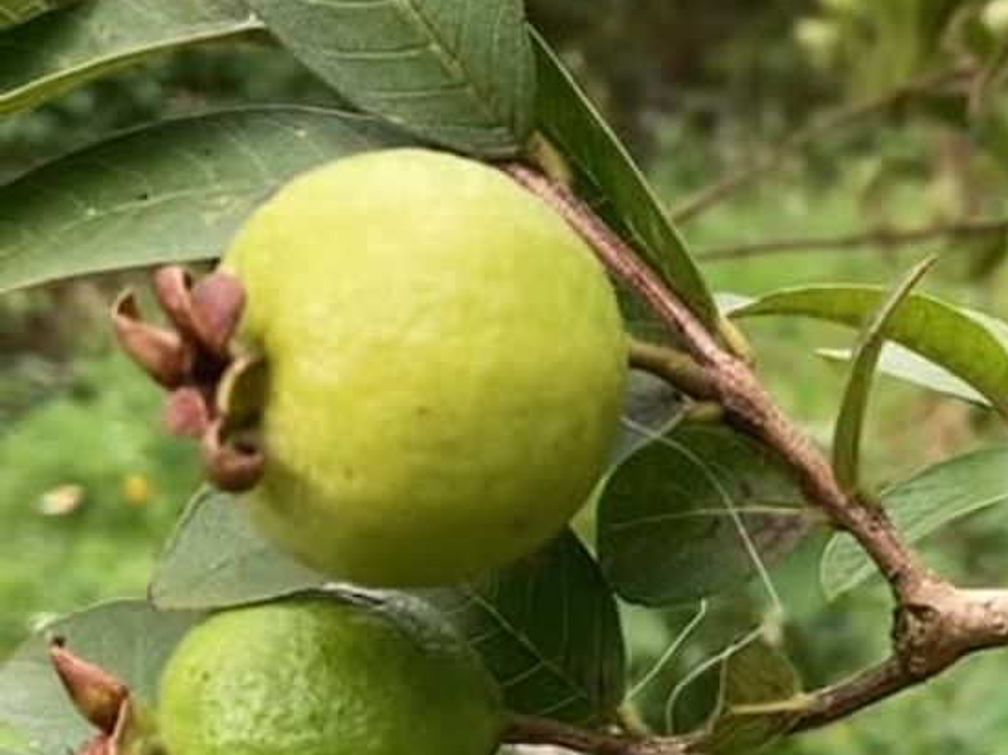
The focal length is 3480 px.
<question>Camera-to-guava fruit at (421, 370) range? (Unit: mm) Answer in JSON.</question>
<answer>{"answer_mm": 361}</answer>
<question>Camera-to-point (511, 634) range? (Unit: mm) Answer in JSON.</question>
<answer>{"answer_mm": 436}</answer>
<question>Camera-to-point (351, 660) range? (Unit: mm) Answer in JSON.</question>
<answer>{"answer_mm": 400}</answer>
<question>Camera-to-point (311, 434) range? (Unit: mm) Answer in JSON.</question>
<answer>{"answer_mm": 365}</answer>
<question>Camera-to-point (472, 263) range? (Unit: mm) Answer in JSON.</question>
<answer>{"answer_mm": 366}</answer>
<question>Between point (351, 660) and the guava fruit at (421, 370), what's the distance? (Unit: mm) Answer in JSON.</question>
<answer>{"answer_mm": 50}</answer>
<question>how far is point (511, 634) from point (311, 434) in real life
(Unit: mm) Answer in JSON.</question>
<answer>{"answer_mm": 76}</answer>
